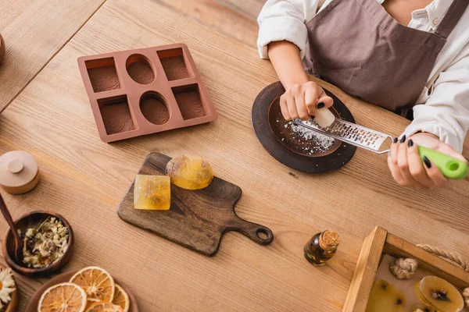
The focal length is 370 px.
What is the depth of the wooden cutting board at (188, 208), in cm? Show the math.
Opposite edges: (132, 182), (272, 242)
True size: about 35.3 cm
Size in the image = sqrt((272 - 132)^2 + (242 - 182)^2) = 152 px
Distance from the camera = focal length * true size / size in the image = 370 * 35.3 / 152 = 85.9 cm
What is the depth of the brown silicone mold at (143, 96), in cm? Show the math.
Opposite edges: (89, 103), (202, 80)
True size: about 30.7 cm
Size in the image = sqrt((202 - 89)^2 + (103 - 80)^2) = 115 px
Distance from the camera = focal length * true size / size in the image = 370 * 30.7 / 115 = 98.8 cm
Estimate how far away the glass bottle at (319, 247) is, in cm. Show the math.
Opposite edges: (303, 247), (337, 247)
True size: about 7.5 cm
Size in the image = 337 - 303 = 34 px
Distance from the camera = focal length * true size / size in the image = 370 * 7.5 / 34 = 81.6 cm
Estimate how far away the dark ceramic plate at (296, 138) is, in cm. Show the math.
Opposite edges: (251, 121), (355, 121)
True size: about 28.0 cm
Size in the image = 355 - 251 = 104 px
Distance from the camera = focal length * true size / size in the image = 370 * 28.0 / 104 = 99.6 cm
